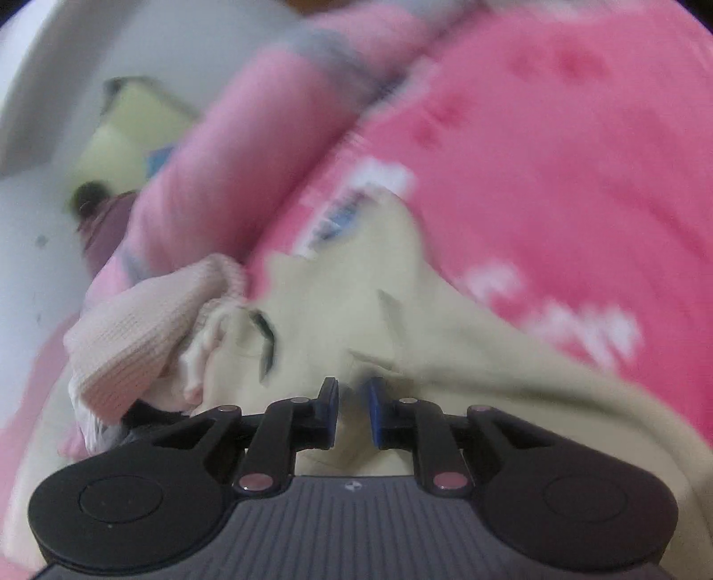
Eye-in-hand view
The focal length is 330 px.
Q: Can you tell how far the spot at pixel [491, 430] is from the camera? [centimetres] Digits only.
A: 7.3
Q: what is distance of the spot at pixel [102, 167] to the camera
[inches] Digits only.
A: 66.8
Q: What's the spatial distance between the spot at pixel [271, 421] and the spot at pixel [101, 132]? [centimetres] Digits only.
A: 266.4
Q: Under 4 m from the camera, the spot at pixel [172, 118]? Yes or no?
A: Yes
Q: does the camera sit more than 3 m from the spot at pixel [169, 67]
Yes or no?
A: No
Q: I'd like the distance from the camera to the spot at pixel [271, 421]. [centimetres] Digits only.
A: 8.3
